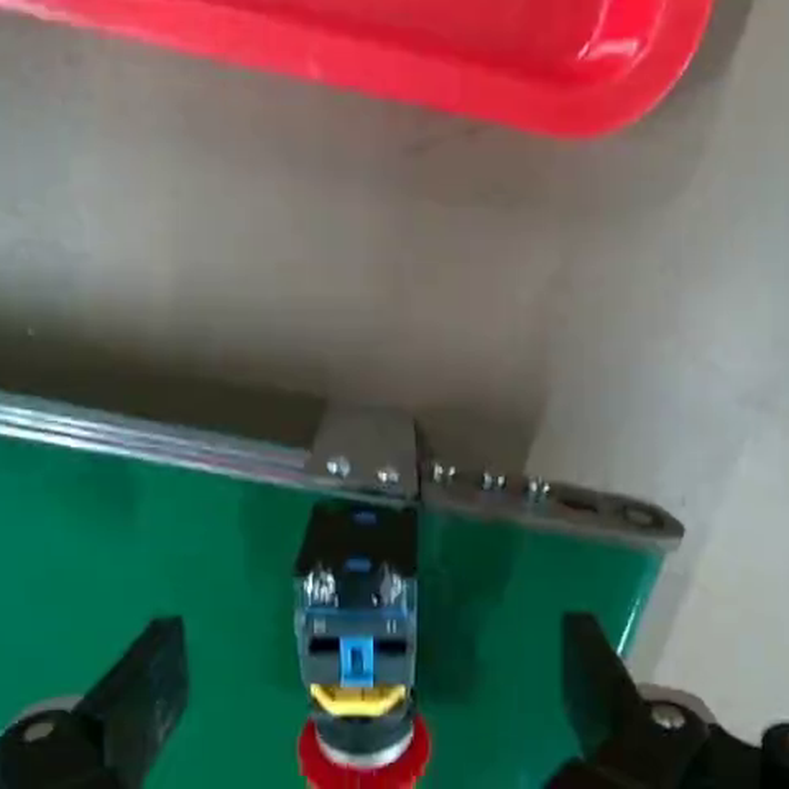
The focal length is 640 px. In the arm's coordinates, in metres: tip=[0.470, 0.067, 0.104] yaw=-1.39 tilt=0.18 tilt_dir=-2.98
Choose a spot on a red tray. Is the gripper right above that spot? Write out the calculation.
Red tray: pixel (553, 66)
Spot straight below the gripper: (379, 620)
Error right in the image ≈ 0.054 m
Error up in the image ≈ 0.141 m
Image right, in the arm's axes = (cos(yaw), sin(yaw)) = (cos(-1.39), sin(-1.39)) = (0.180, -0.984)
Image up, in the arm's axes = (-sin(yaw), cos(yaw)) = (0.984, 0.180)
Move = error right × image right + error up × image up = 0.054 × (0.180, -0.984) + 0.141 × (0.984, 0.180) = (0.148, -0.028) m
New position = tip + move = (0.470, 0.067) + (0.148, -0.028) = (0.618, 0.039) m
Length of the move = √(0.148² + (-0.028)²) = 0.151 m
Lined up (within 0.02 m)? 0.151 ≥ 0.02, so no
